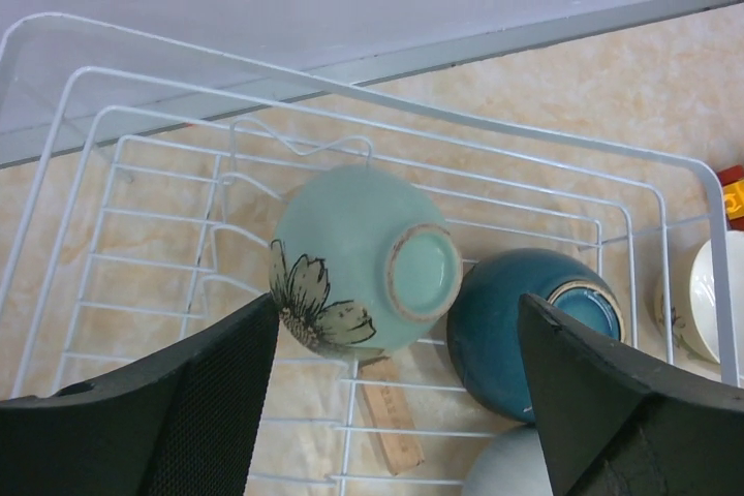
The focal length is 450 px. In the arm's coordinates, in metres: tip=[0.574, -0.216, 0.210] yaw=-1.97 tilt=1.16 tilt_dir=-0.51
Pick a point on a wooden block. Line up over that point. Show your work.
Wooden block: pixel (385, 398)
Where the gripper would land: (358, 330)
Gap right in the picture ~ 0.033 m
Gap up in the picture ~ -0.037 m
Picture right, in the arm's axes = (cos(yaw), sin(yaw)) = (cos(-1.97), sin(-1.97)) = (-0.389, -0.921)
Picture up, in the arm's axes = (-sin(yaw), cos(yaw)) = (0.921, -0.389)
Move = gap right * picture right + gap up * picture up = 0.033 * (-0.389, -0.921) + (-0.037) * (0.921, -0.389) = (-0.047, -0.016) m
Goal = tip + move = (0.574, -0.216) + (-0.047, -0.016) = (0.527, -0.232) m
Distance to move = sqrt((-0.047)**2 + (-0.016)**2) = 0.050 m
Lined up before the move (within 0.02 m)? 0.050 >= 0.02, so no
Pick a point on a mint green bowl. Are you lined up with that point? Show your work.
Mint green bowl: pixel (367, 269)
Where the gripper would land: (358, 330)
Gap right in the picture ~ 0.001 m
Gap up in the picture ~ 0.029 m
Picture right, in the arm's axes = (cos(yaw), sin(yaw)) = (cos(-1.97), sin(-1.97)) = (-0.389, -0.921)
Picture up, in the arm's axes = (-sin(yaw), cos(yaw)) = (0.921, -0.389)
Move = gap right * picture right + gap up * picture up = 0.001 * (-0.389, -0.921) + 0.029 * (0.921, -0.389) = (0.026, -0.012) m
Goal = tip + move = (0.574, -0.216) + (0.026, -0.012) = (0.600, -0.228) m
Distance to move = sqrt(0.026**2 + (-0.012)**2) = 0.029 m
Lined up (within 0.02 m)? 0.029 >= 0.02, so no
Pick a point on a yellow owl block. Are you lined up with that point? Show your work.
Yellow owl block: pixel (742, 202)
Where the gripper would land: (358, 330)
Gap right in the picture ~ 0.367 m
Gap up in the picture ~ 0.133 m
Picture right, in the arm's axes = (cos(yaw), sin(yaw)) = (cos(-1.97), sin(-1.97)) = (-0.389, -0.921)
Picture up, in the arm's axes = (-sin(yaw), cos(yaw)) = (0.921, -0.389)
Move = gap right * picture right + gap up * picture up = 0.367 * (-0.389, -0.921) + 0.133 * (0.921, -0.389) = (-0.020, -0.390) m
Goal = tip + move = (0.574, -0.216) + (-0.020, -0.390) = (0.554, -0.606) m
Distance to move = sqrt((-0.020)**2 + (-0.390)**2) = 0.391 m
Lined up (within 0.02 m)? 0.391 >= 0.02, so no
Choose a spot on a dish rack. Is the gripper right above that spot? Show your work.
Dish rack: pixel (118, 245)
Where the gripper would land: (358, 330)
Gap right in the picture ~ -0.149 m
Gap up in the picture ~ 0.061 m
Picture right, in the arm's axes = (cos(yaw), sin(yaw)) = (cos(-1.97), sin(-1.97)) = (-0.389, -0.921)
Picture up, in the arm's axes = (-sin(yaw), cos(yaw)) = (0.921, -0.389)
Move = gap right * picture right + gap up * picture up = -0.149 * (-0.389, -0.921) + 0.061 * (0.921, -0.389) = (0.114, 0.113) m
Goal = tip + move = (0.574, -0.216) + (0.114, 0.113) = (0.688, -0.103) m
Distance to move = sqrt(0.114**2 + 0.113**2) = 0.161 m
Lined up (within 0.02 m)? 0.161 >= 0.02, so no
